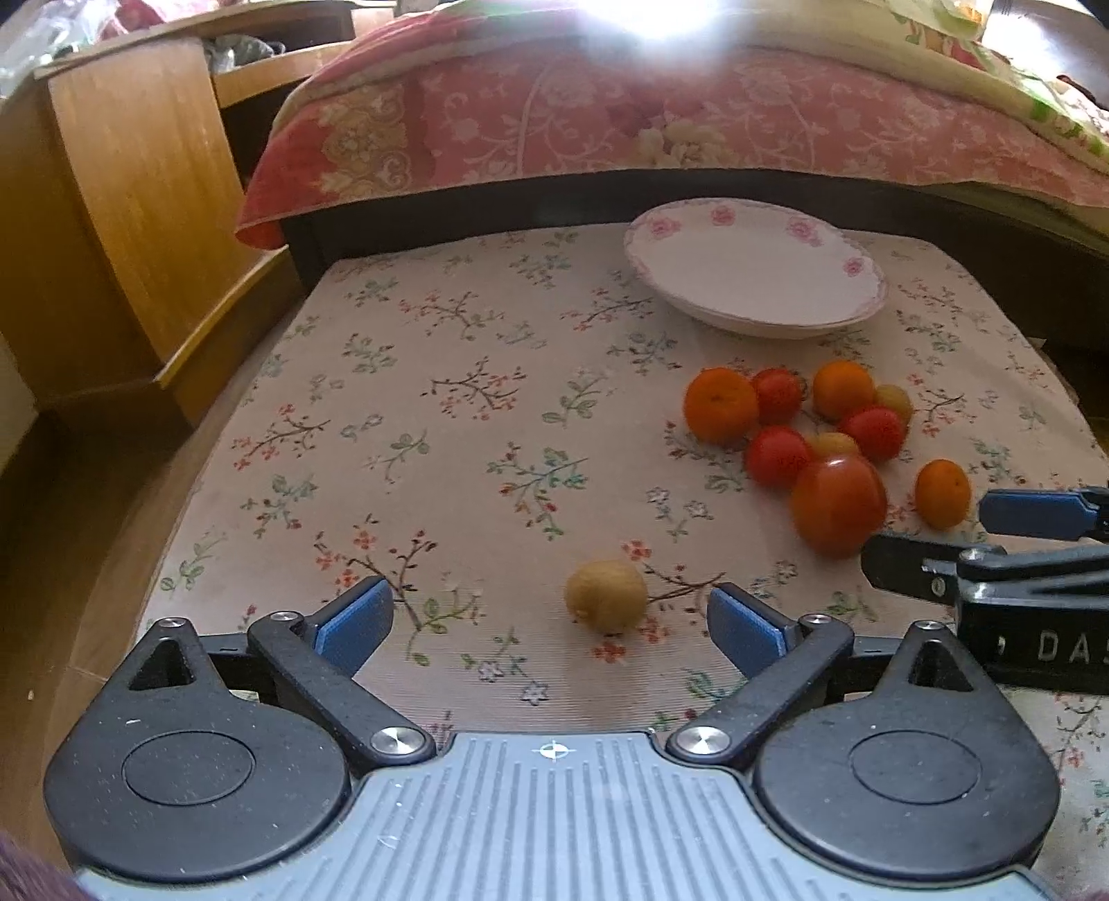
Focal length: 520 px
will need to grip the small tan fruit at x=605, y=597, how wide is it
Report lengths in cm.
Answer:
~3.1 centimeters.
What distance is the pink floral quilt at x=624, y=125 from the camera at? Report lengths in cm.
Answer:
~34.3 centimeters.
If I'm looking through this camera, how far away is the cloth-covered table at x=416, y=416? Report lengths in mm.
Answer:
~276 millimeters.
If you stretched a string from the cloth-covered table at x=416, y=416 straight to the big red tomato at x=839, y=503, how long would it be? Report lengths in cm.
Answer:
~21.4 centimeters.
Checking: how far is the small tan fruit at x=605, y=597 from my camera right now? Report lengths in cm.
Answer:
~18.1 centimeters.
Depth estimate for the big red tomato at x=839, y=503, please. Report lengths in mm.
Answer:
~182 millimeters.
